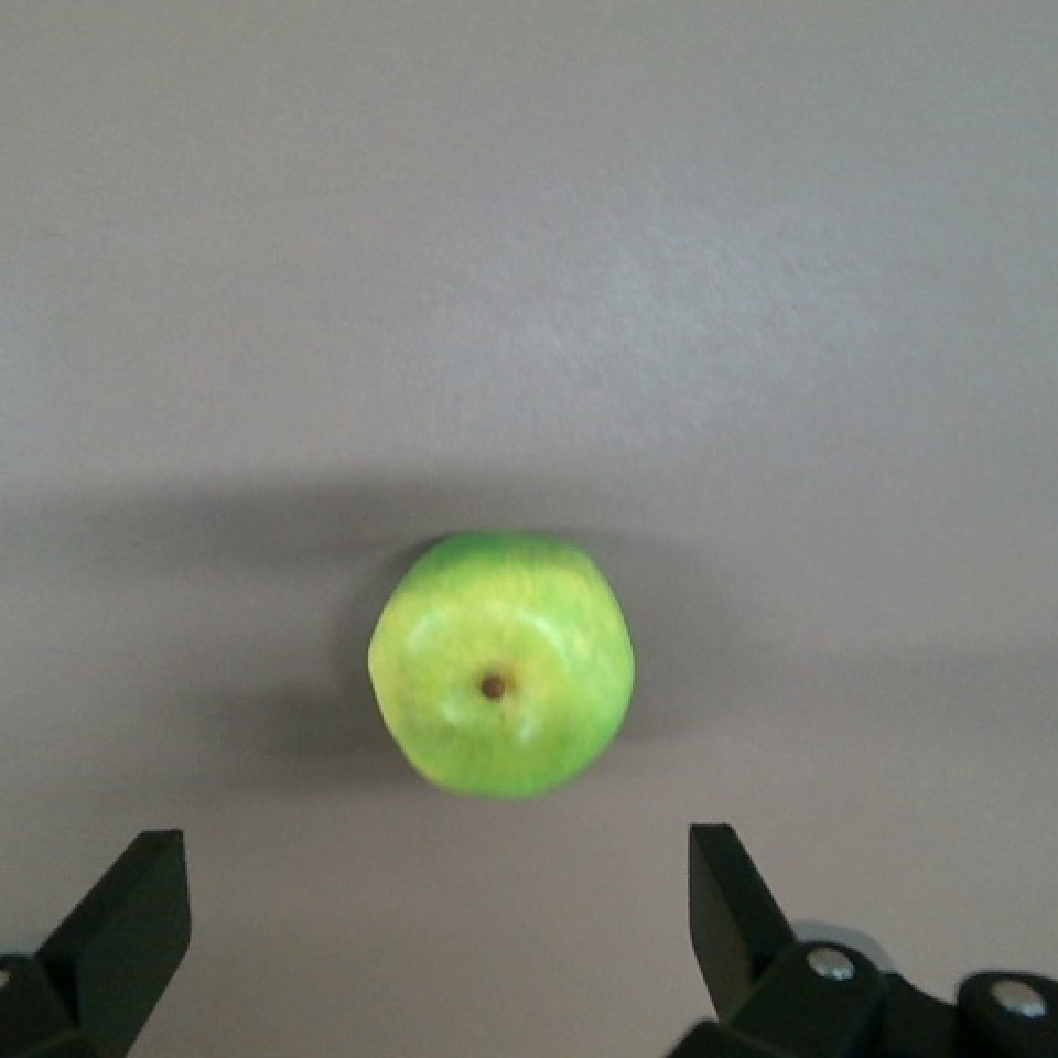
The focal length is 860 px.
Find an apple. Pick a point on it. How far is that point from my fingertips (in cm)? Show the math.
Where the fingertips would meet: at (438, 843), depth ≈ 16.4 cm
Apple: at (501, 662), depth ≈ 23.0 cm
Forward = object depth − fingertip depth = 23.0 − 16.4 = 6.6 cm
Right of the fingertips ≈ 1.3 cm
Down from the fingertips ≈ -2.5 cm
Straight-line distance = √(forward² + right² + down²) = √(6.6² + 1.3² + (-2.5)²) = 7.2 cm
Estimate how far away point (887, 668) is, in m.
0.293
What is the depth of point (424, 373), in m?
0.284
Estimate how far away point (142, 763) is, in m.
0.305
